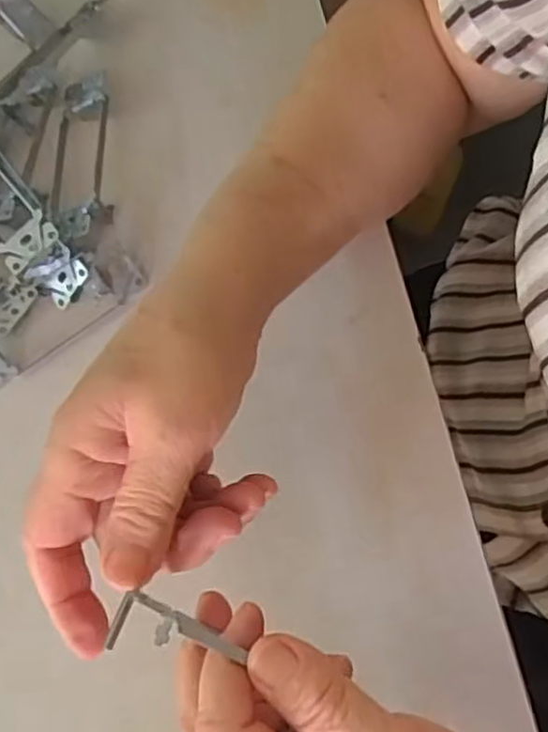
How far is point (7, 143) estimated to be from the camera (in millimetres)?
440

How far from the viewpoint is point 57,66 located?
431 millimetres

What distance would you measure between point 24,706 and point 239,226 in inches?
10.18

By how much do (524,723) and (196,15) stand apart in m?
0.439

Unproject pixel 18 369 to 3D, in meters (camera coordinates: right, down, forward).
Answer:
(-0.141, 0.003, 0.399)

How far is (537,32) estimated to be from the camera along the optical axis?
0.306 metres

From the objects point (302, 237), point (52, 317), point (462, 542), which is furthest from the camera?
point (52, 317)

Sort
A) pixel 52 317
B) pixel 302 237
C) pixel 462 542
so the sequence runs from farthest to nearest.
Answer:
pixel 52 317, pixel 462 542, pixel 302 237

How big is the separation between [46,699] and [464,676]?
0.209 meters

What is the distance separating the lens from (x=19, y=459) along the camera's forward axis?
38.7 cm

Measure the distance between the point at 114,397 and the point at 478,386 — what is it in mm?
259

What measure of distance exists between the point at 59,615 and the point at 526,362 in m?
0.298

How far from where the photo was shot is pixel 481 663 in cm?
34.7

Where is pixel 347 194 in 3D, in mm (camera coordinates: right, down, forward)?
(37, -84, 353)

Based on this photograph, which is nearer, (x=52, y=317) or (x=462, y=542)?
(x=462, y=542)

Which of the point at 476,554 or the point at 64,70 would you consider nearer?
the point at 476,554

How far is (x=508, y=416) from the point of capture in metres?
0.430

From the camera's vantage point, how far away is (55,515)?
0.913 ft

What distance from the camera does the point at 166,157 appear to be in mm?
437

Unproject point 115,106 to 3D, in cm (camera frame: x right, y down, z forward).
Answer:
(-9.6, -15.8, 44.4)

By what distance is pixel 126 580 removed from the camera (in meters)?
0.267

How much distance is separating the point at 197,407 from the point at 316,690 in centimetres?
10.9
